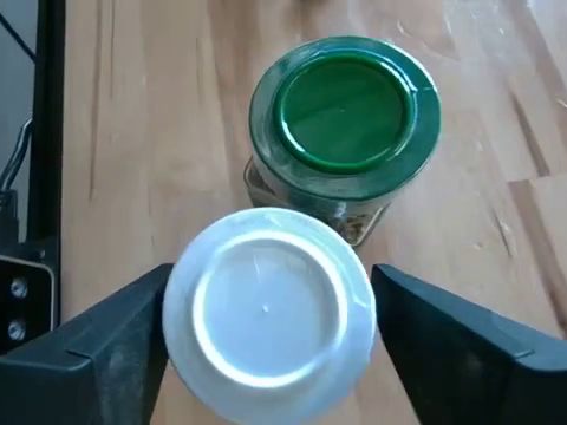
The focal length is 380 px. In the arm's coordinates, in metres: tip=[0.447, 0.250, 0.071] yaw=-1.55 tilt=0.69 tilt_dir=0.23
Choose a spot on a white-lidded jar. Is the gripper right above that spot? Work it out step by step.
White-lidded jar: pixel (267, 309)
Going straight down, the gripper lands at: (278, 279)
Error right in the image ≈ 0.000 m
Error up in the image ≈ -0.011 m
Image right, in the arm's axes = (cos(yaw), sin(yaw)) = (cos(-1.55), sin(-1.55)) = (0.021, -1.000)
Image up, in the arm's axes = (-sin(yaw), cos(yaw)) = (1.000, 0.021)
Move = error right * image right + error up * image up = 0.000 * (0.021, -1.000) + (-0.011) * (1.000, 0.021) = (-0.011, 0.000) m
Goal = tip + move = (0.447, 0.250) + (-0.011, 0.000) = (0.436, 0.250) m
Length of the move = sqrt((-0.011)^2 + 0.000^2) = 0.011 m
Lined up (within 0.02 m)? 0.011 < 0.02, so yes
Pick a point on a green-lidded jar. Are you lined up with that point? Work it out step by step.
Green-lidded jar: pixel (345, 112)
Going straight down, the gripper lands at: (278, 279)
Error right in the image ≈ 0.019 m
Error up in the image ≈ 0.035 m
Image right, in the arm's axes = (cos(yaw), sin(yaw)) = (cos(-1.55), sin(-1.55)) = (0.021, -1.000)
Image up, in the arm's axes = (-sin(yaw), cos(yaw)) = (1.000, 0.021)
Move = error right * image right + error up * image up = 0.019 * (0.021, -1.000) + 0.035 * (1.000, 0.021) = (0.035, -0.018) m
Goal = tip + move = (0.447, 0.250) + (0.035, -0.018) = (0.482, 0.232) m
Length of the move = sqrt(0.035^2 + (-0.018)^2) = 0.039 m
Lined up (within 0.02 m)? 0.039 >= 0.02, so no
